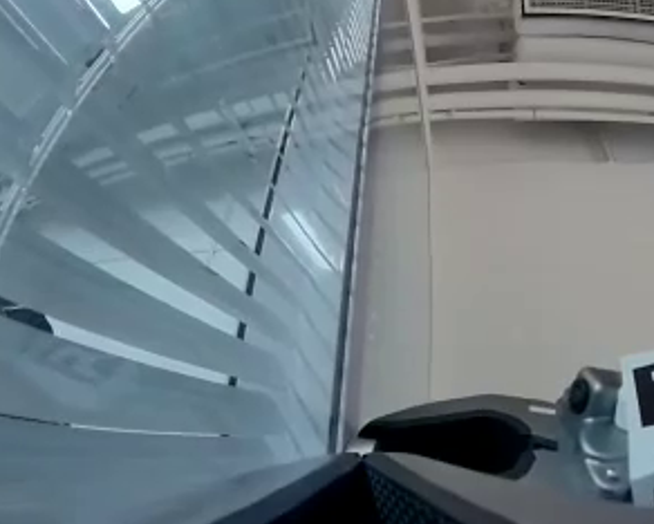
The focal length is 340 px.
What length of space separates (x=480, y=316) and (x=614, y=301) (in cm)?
65.0

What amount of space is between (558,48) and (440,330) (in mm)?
1421

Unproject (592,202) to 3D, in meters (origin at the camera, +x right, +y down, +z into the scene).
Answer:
(1.354, -0.319, 1.437)

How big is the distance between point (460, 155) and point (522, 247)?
2.072 feet

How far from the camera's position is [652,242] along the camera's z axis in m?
1.265

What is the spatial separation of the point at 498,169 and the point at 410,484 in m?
1.891

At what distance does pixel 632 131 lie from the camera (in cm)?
156.1

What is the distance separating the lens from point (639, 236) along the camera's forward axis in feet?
4.258

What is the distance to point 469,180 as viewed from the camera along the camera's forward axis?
1656mm

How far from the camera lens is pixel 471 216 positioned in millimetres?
1567

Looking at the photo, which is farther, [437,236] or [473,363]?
[437,236]

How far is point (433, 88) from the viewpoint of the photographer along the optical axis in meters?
1.460

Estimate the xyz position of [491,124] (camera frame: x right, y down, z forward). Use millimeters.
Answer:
(962, -828, 1796)

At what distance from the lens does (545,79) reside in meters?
1.261

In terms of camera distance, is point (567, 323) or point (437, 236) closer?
point (567, 323)

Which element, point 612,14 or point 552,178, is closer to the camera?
point 612,14

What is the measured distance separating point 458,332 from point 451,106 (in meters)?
1.050

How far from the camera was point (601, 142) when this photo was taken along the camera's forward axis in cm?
157.6

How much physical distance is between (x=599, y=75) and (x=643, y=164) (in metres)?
0.696

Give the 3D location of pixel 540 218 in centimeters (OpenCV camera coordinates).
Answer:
(104.5, -22.3, 147.2)

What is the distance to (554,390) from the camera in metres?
1.155
